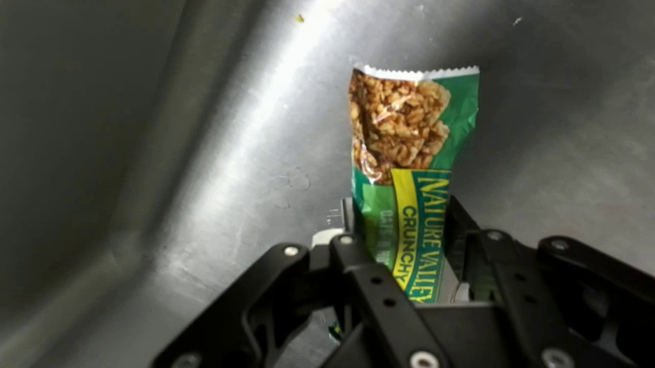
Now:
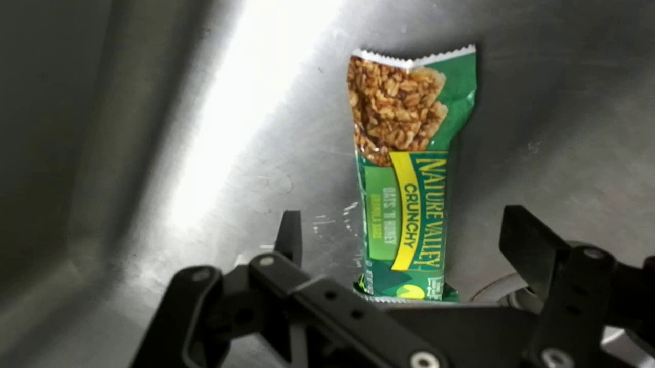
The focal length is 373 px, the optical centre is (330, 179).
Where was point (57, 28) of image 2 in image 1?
[133, 56]
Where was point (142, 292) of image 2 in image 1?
[170, 280]
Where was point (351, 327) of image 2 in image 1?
on the gripper
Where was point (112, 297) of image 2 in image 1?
[144, 285]
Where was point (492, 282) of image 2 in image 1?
hidden
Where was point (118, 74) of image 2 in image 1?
[169, 90]
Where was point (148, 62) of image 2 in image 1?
[193, 81]
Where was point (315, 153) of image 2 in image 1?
[330, 156]
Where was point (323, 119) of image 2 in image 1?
[338, 127]
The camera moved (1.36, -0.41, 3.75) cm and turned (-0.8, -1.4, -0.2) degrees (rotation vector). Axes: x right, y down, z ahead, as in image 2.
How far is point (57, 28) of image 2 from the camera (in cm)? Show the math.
Match in image 1: (133, 56)
Lens distortion: small
Without the rotation = (133, 56) rotated by (0.8, 1.4, 0.2) degrees = (144, 51)
Shift in x = 144 - 57 = 87 px
Pixels from centre = 144 - 330 = -186 px
Depth = (focal length * move right - pixels from centre * move ahead) / shift = (373 * 1.36 - (-186) * 3.75) / 87 = (507.28 - (-697.5)) / 87 = 1204.78 / 87 = 13.8 cm
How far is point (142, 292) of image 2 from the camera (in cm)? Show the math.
Match in image 1: (170, 280)
Lens distortion: small
Without the rotation = (170, 280) rotated by (0.8, 1.4, 0.2) degrees = (181, 273)
Shift in x = 181 - 142 = 39 px
Pixels from centre = 181 - 330 = -149 px
Depth = (focal length * move right - pixels from centre * move ahead) / shift = (373 * 1.36 - (-149) * 3.75) / 39 = (507.28 - (-558.75)) / 39 = 1066.03 / 39 = 27.3 cm
